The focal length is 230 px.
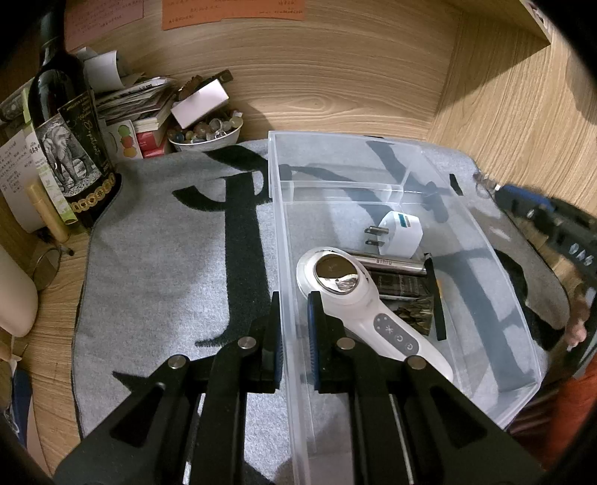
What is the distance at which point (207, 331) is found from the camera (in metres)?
0.15

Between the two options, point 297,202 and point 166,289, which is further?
point 297,202

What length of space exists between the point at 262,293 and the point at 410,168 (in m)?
0.20

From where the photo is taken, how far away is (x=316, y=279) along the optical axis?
0.15m

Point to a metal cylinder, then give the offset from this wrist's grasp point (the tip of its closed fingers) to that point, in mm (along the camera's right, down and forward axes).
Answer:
(392, 263), offset (80, -17, 52)

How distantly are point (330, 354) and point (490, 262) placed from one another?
0.16 m

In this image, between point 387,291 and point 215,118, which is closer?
point 387,291

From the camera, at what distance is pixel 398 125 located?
40.7 cm

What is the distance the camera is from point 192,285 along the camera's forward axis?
0.17 m

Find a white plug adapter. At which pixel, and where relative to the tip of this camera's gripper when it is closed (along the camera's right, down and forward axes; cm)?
(399, 231), offset (8.5, -4.3, 4.8)

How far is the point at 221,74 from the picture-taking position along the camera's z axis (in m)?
0.23

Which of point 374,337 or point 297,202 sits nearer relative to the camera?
point 374,337

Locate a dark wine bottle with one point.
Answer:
(71,149)

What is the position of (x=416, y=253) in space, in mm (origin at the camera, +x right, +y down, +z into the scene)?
(119, 12, 211)

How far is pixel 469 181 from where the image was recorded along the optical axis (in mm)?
321

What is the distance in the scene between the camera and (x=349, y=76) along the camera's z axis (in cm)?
31.2

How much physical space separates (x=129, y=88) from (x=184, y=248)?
0.20m

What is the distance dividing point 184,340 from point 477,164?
51.6cm

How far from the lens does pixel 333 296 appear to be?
139mm

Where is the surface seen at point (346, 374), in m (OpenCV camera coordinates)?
(0.016, 0.045, 0.068)
